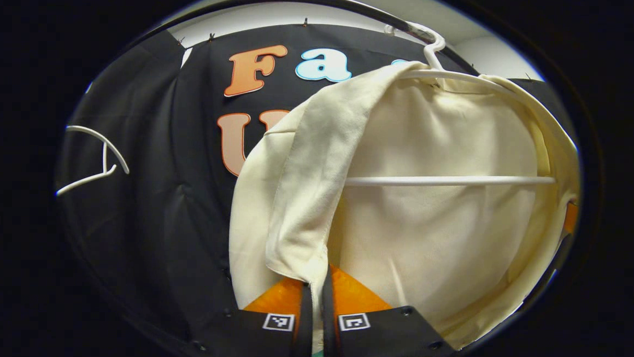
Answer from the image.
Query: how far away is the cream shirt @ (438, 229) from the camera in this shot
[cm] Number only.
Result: 12.2
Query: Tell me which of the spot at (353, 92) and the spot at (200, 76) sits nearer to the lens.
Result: spot at (353, 92)
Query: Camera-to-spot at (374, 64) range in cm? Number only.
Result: 60.8
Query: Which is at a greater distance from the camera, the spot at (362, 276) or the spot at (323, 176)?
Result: spot at (362, 276)
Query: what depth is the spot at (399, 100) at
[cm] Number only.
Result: 11.7
